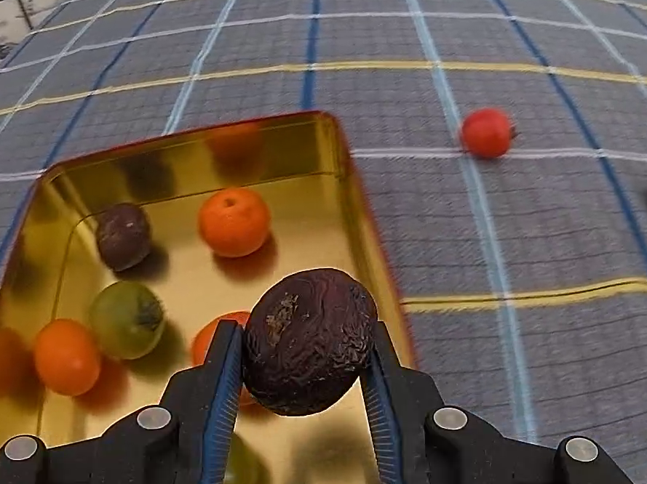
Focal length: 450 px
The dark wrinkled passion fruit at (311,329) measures 0.030 metres across.
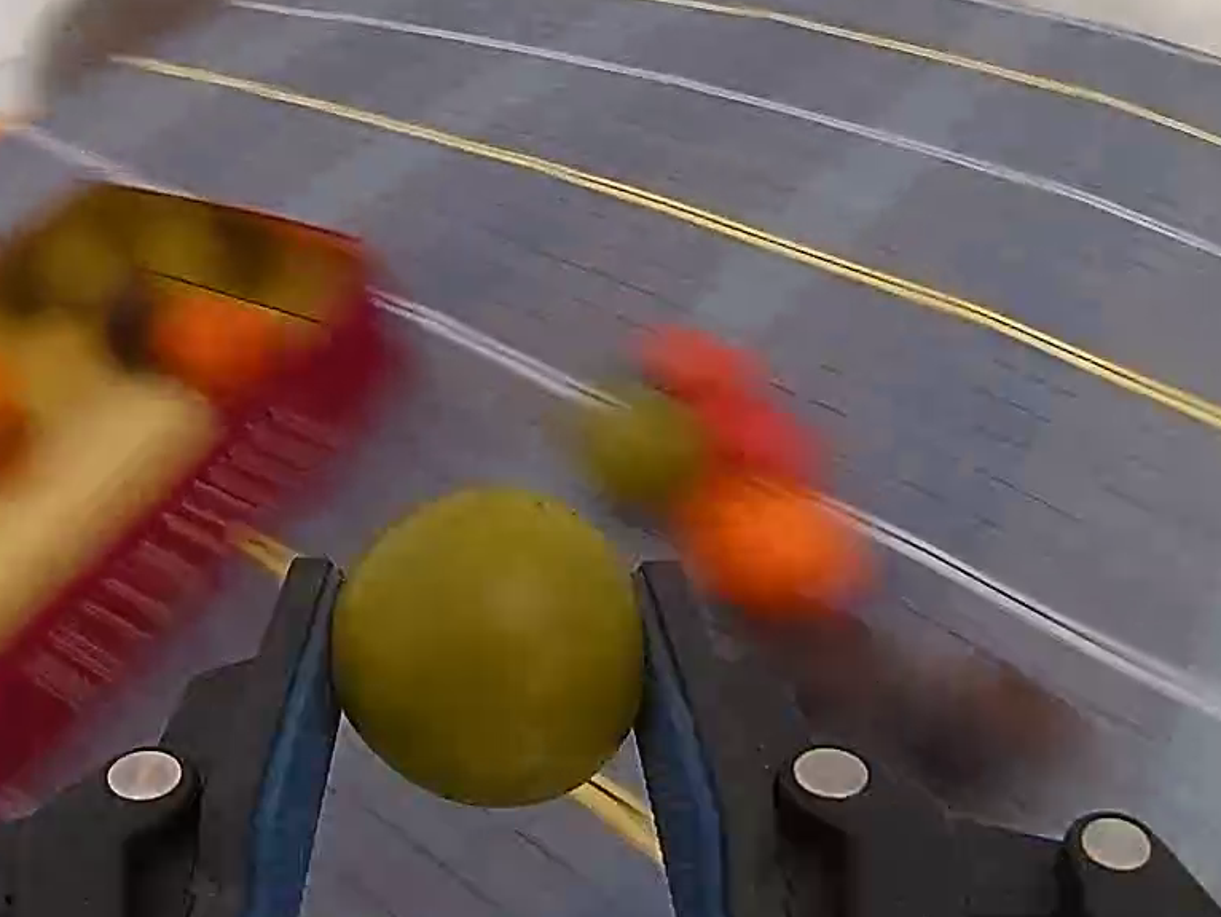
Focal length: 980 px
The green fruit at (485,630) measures 0.035 metres across.
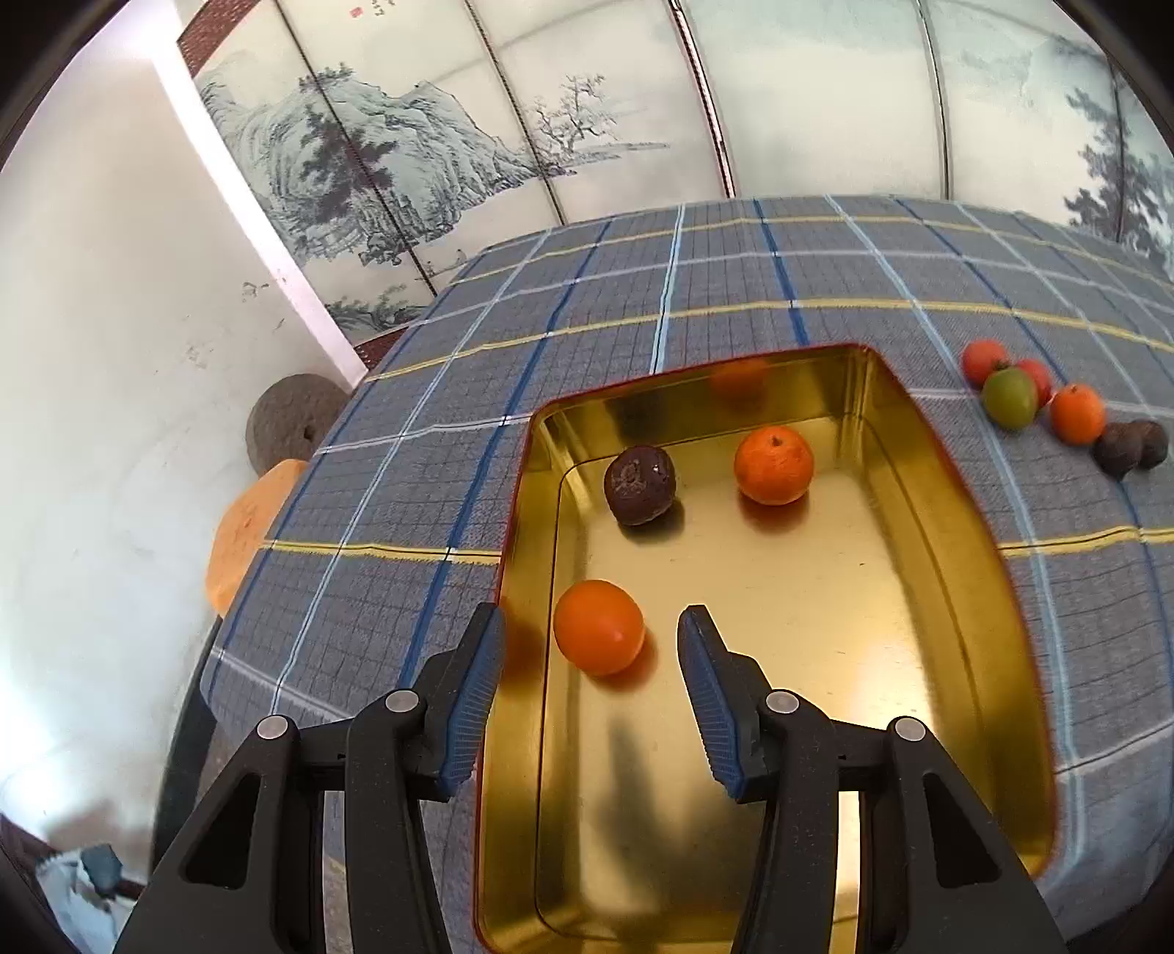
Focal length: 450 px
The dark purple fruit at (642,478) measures 0.034 metres across.
